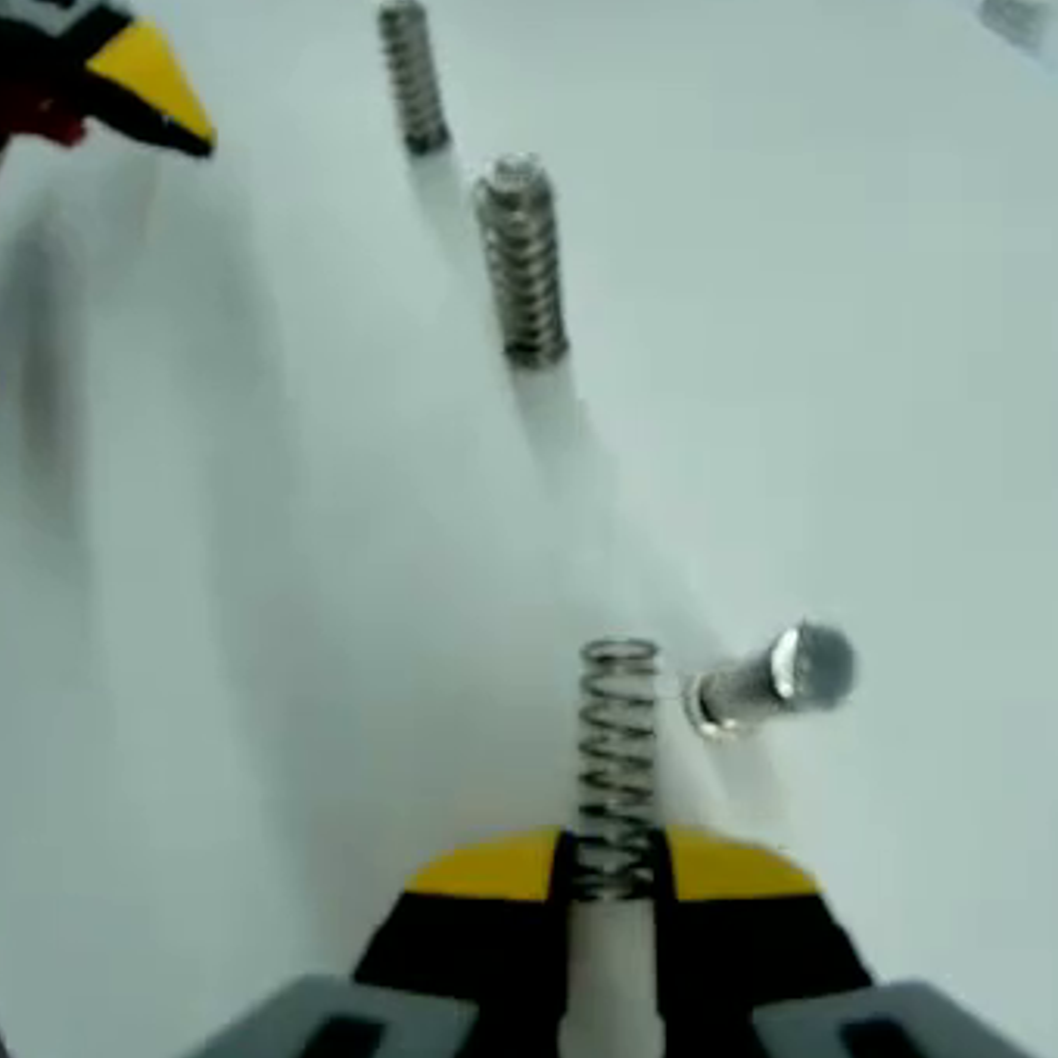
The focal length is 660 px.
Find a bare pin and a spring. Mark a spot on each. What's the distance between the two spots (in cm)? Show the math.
Bare pin: at (776, 676), depth ≈ 7.7 cm
Spring: at (611, 763), depth ≈ 12.4 cm
Difference in the image plane ≈ 3.5 cm
Depth difference = 12.4 - 7.7 = 4.7 cm
Straight-line distance = sqrt(difference in the image plane^2 + depth difference^2) = sqrt(3.5^2 + 4.7^2) = 5.9 cm
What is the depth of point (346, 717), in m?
0.125
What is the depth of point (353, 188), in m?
0.178
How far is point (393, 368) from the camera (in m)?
0.154
